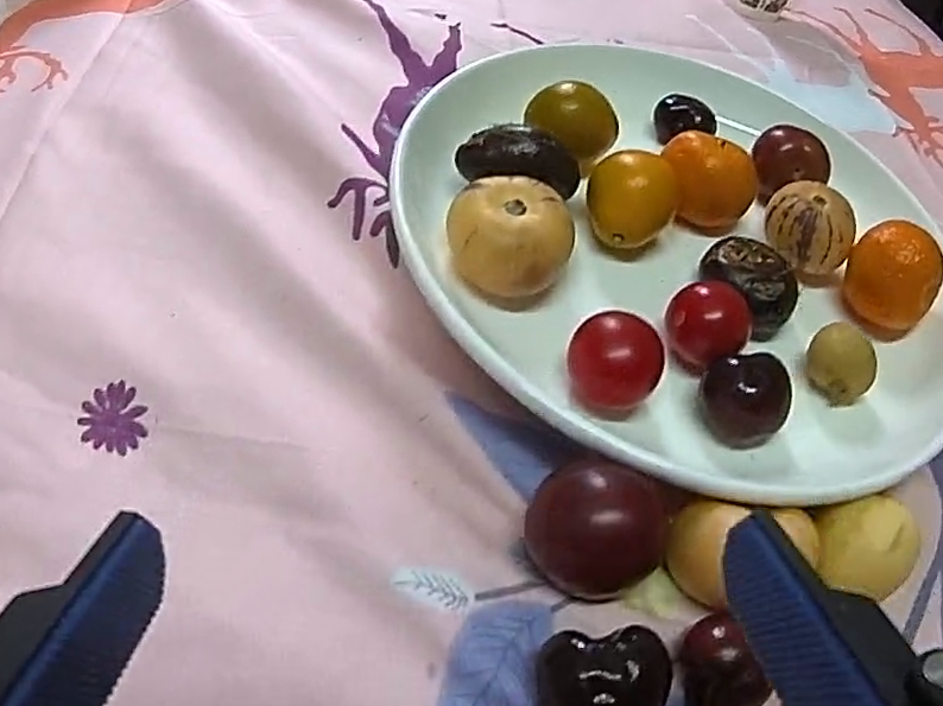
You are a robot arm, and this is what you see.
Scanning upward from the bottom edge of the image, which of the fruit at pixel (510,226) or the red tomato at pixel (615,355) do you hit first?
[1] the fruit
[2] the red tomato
2

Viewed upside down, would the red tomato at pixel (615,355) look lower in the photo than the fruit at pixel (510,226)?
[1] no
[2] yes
1

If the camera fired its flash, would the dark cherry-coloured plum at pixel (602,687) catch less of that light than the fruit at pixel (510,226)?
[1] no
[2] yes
1

